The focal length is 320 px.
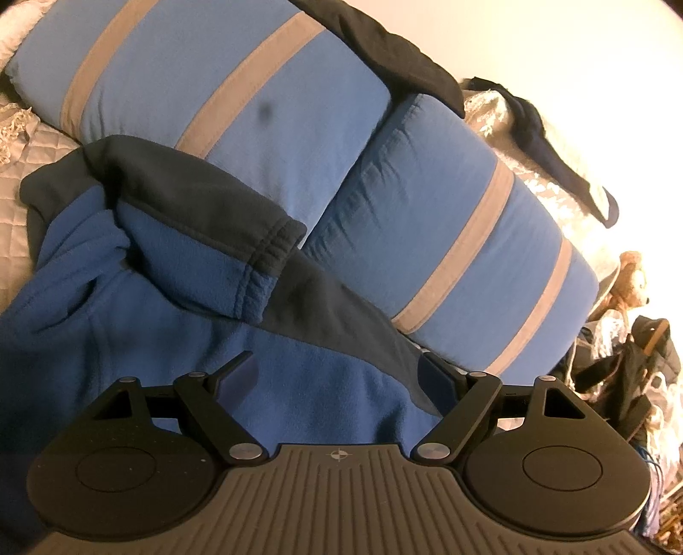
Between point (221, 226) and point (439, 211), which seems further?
point (439, 211)

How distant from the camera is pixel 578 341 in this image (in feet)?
1.835

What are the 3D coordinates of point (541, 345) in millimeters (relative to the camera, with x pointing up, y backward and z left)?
(-111, -508, -386)

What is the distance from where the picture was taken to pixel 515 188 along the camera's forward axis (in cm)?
42.2

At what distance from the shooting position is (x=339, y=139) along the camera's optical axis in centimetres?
36.4

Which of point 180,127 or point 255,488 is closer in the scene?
point 255,488

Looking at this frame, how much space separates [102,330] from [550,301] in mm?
622

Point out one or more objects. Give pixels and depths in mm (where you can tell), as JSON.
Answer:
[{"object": "teddy bear", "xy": [632, 282]}, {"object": "dark garment", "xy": [397, 56], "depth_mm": 380}, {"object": "blue fleece jacket", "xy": [179, 325], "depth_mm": 215}]

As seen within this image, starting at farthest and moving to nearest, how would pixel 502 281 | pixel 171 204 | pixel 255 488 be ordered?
pixel 502 281, pixel 171 204, pixel 255 488

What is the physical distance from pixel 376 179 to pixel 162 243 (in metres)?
0.269

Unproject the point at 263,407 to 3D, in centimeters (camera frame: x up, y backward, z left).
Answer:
(-8.4, -20.7, 5.4)

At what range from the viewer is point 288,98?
12.55 inches

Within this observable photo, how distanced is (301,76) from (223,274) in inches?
10.33

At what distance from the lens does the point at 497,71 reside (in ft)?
1.832

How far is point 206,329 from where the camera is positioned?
225 mm

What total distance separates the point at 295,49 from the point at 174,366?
36.3cm

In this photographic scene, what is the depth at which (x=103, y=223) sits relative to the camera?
18.8cm

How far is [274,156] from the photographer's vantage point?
0.336 metres
